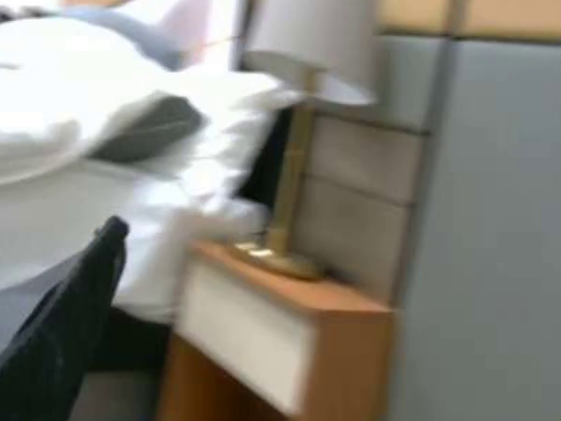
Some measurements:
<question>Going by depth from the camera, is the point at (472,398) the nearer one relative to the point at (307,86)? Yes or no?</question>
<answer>Yes</answer>
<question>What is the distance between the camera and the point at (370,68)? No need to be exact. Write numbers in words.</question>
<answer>Forty inches</answer>
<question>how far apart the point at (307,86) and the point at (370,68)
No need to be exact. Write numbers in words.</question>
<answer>Seven inches</answer>
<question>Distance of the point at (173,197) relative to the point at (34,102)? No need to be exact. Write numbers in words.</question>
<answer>Twelve inches</answer>
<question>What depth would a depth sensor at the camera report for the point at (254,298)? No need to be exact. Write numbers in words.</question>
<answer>Thirty-six inches</answer>
